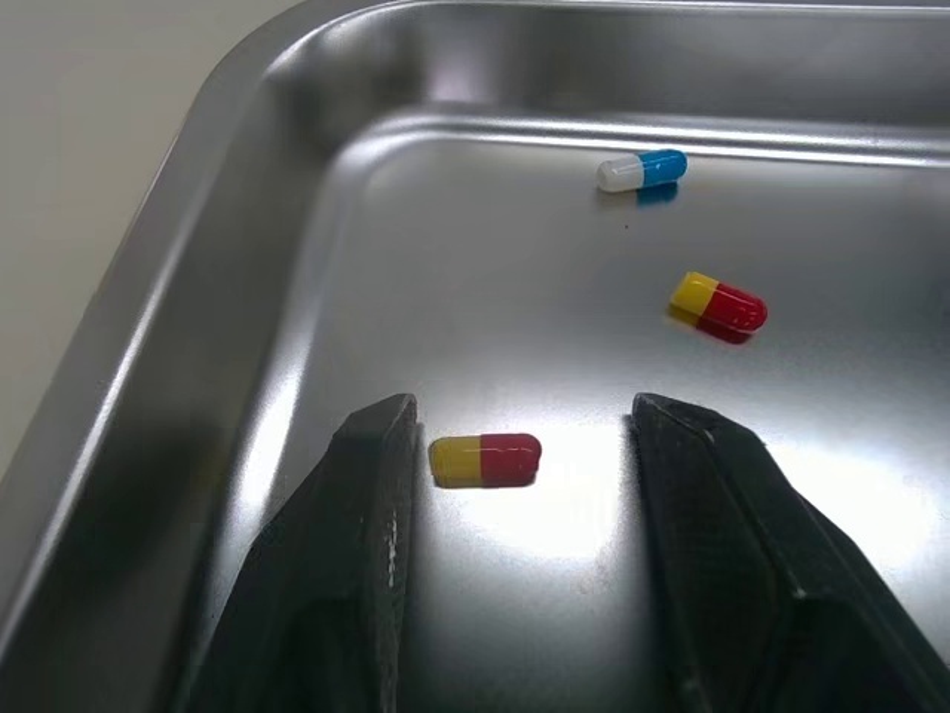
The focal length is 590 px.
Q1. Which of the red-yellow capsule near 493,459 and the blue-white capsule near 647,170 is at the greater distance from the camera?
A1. The blue-white capsule

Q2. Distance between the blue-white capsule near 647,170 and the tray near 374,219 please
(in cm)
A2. 6.1cm

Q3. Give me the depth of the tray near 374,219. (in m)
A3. 0.132m

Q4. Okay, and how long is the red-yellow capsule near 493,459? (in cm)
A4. 1.8cm

